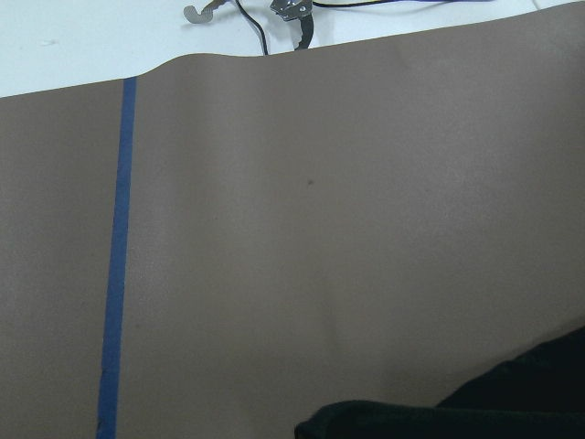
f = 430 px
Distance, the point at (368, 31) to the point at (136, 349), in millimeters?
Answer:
about 412 mm
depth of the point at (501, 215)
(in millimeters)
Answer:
about 247 mm
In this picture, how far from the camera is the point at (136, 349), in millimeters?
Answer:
about 229 mm
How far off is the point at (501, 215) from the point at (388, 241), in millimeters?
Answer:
about 68 mm
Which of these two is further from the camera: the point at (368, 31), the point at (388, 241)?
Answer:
the point at (368, 31)
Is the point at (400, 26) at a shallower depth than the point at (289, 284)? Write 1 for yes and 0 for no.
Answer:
0
